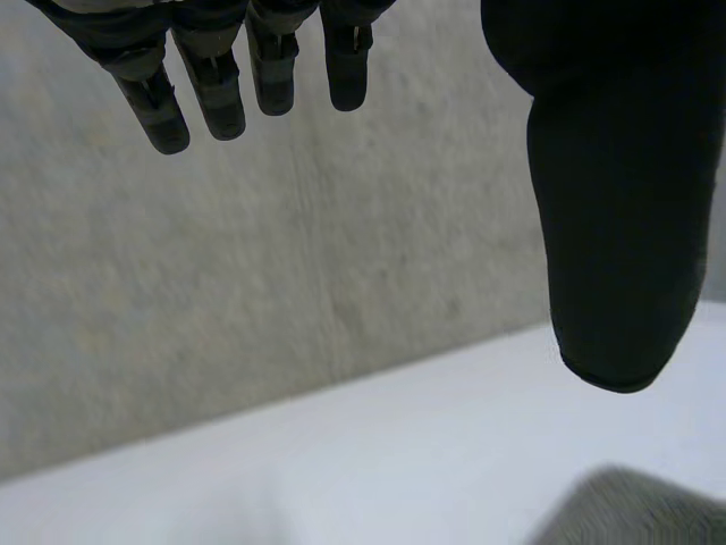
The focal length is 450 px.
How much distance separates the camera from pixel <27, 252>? approx. 54 centimetres
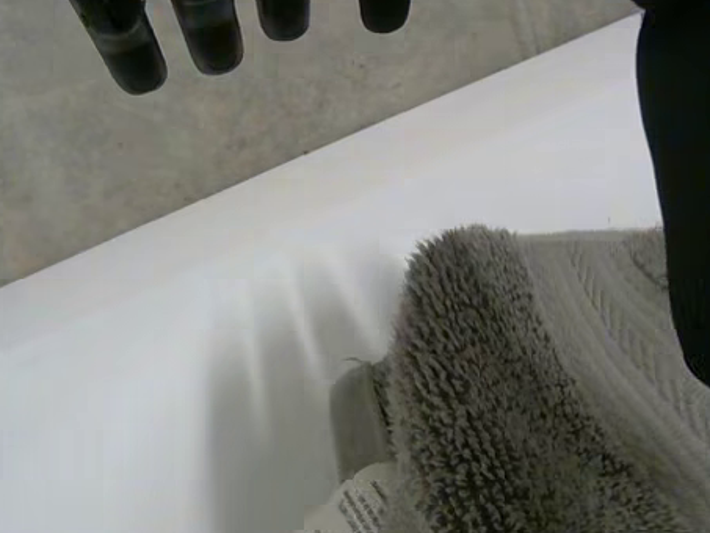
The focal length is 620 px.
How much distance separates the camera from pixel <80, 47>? approx. 48 centimetres
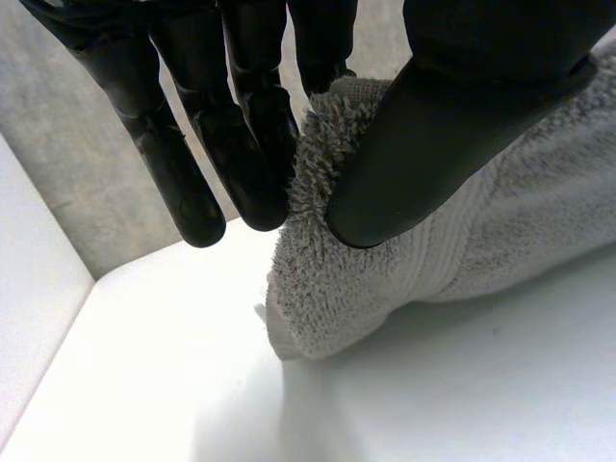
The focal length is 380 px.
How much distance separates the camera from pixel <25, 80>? approx. 56 centimetres
